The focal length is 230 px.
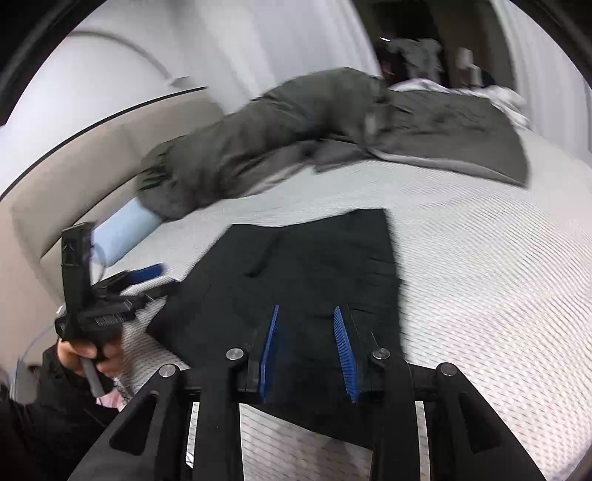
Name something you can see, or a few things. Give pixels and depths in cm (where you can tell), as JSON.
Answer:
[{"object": "grey duvet", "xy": [296, 129], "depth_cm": 69.4}, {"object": "pants", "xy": [315, 278]}]

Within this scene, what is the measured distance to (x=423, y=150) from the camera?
445 millimetres

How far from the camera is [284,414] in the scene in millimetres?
142

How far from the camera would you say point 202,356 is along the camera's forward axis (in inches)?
8.13

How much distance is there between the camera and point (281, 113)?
26.51 inches

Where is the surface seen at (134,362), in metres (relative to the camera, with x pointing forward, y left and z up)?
(0.221, 0.233, -0.152)

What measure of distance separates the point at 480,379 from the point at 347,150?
0.604 meters

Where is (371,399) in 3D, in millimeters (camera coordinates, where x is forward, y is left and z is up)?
(63, -23, -50)

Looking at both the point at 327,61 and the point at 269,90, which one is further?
the point at 327,61

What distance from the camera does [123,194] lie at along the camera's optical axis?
2.785 ft

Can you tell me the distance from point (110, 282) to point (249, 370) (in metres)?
0.208

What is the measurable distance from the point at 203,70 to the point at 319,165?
1875 mm

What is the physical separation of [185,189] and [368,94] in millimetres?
671

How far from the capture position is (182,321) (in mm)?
257

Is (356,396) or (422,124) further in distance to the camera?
(422,124)

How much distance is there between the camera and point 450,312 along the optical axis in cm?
16.9

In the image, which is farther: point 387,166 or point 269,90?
point 269,90

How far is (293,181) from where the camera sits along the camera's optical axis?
55.8 cm
